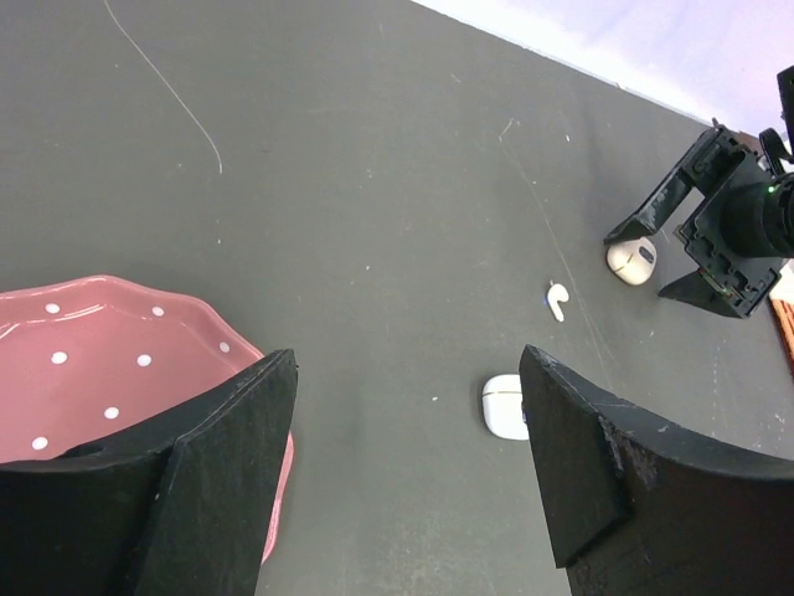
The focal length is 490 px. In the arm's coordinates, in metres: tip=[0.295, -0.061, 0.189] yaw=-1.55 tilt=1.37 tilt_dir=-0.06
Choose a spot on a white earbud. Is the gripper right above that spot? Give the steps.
White earbud: at (558, 294)
Going straight down, the gripper lands at: (299, 453)
Error right in the picture ≈ 0.203 m
Error up in the picture ≈ 0.142 m
Picture right, in the arm's axes = (cos(yaw), sin(yaw)) = (cos(-1.55), sin(-1.55)) = (0.021, -1.000)
Picture up, in the arm's axes = (-sin(yaw), cos(yaw)) = (1.000, 0.021)
Move = error right * picture right + error up * picture up = 0.203 * (0.021, -1.000) + 0.142 * (1.000, 0.021) = (0.146, -0.200) m
Target = tip + move = (0.295, -0.061) + (0.146, -0.200) = (0.441, -0.261) m
Distance to move = sqrt(0.146^2 + (-0.200)^2) = 0.248 m
Lined up (within 0.02 m)? 0.248 >= 0.02, so no
